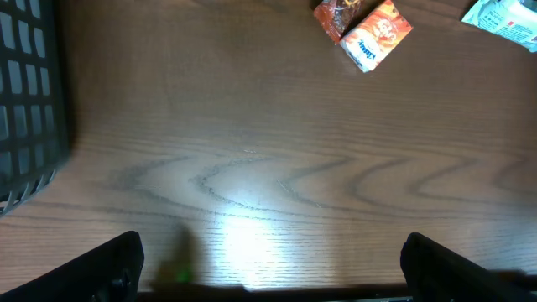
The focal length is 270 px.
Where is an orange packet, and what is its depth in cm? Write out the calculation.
Location: (373, 38)
Edge pixels: (352, 58), (400, 15)
Span in pixels = √((400 − 352)² + (58 − 15)²) = 64 px
Physical span ≈ 7.5 cm
Distance = focal length × physical span / span in pixels = 270 × 7.5 / 64 = 31.6 cm
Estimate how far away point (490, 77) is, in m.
0.393
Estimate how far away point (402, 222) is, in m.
0.415
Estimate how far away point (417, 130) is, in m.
0.392
